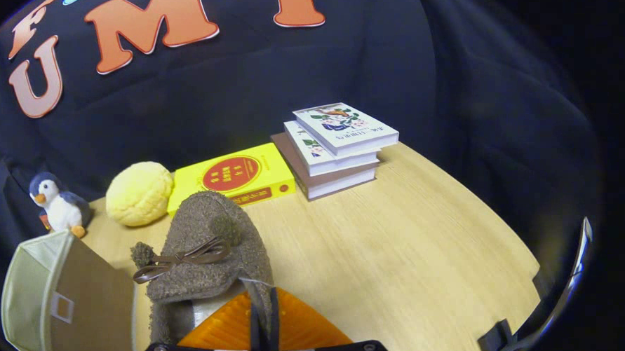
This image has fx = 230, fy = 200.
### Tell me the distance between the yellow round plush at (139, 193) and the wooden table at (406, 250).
47.4 cm

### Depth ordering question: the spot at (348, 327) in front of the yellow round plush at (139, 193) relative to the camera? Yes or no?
Yes

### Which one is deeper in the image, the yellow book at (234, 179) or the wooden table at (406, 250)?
The yellow book

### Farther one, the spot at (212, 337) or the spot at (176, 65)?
The spot at (176, 65)

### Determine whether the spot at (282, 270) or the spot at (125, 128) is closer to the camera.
The spot at (282, 270)

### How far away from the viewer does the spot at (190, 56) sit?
46.8 cm

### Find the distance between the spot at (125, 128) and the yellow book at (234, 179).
41.8 cm

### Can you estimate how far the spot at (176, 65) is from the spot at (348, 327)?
71.8 cm

